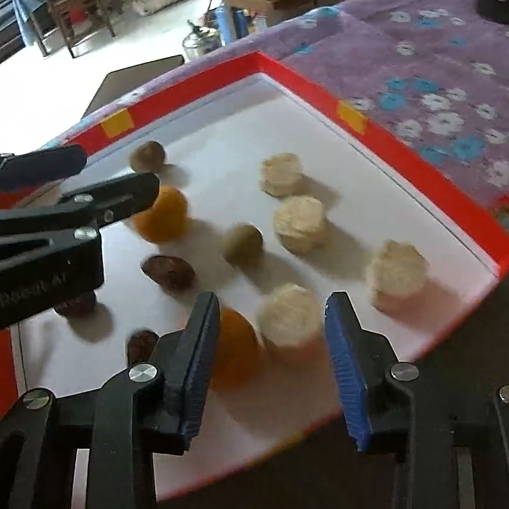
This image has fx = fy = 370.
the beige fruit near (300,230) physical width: 2.6 centimetres
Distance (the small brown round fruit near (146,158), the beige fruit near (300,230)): 12.4 centimetres
